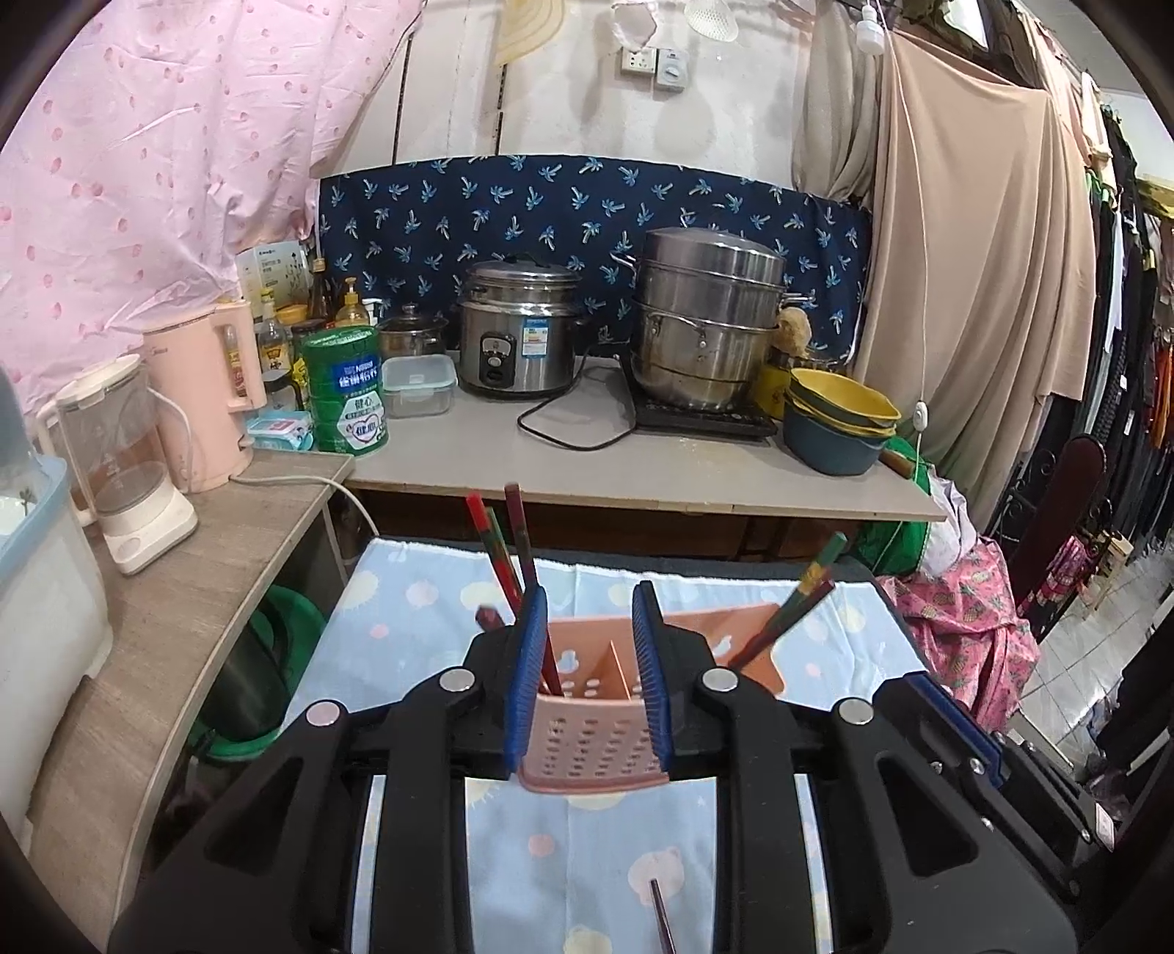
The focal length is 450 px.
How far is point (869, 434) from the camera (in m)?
0.683
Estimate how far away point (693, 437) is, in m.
0.823
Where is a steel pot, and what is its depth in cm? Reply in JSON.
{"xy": [519, 310], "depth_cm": 78.2}
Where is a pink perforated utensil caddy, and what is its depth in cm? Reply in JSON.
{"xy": [588, 746], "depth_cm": 24.8}
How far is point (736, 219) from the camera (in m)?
0.936
